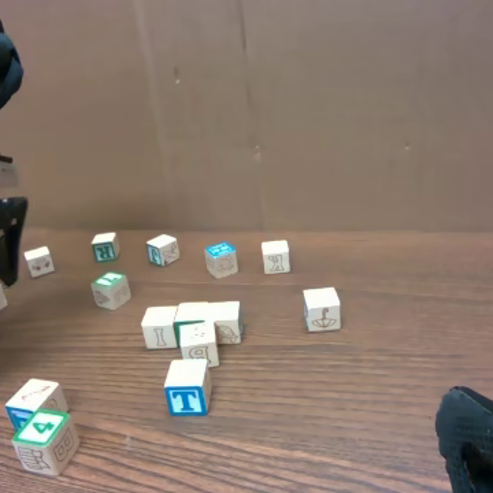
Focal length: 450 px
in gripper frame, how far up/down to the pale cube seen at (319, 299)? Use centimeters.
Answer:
Go 14.7 cm down.
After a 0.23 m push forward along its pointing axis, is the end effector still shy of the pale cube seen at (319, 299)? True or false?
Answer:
True
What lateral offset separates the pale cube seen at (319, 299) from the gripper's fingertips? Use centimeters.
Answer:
Should be 8.6 cm right.
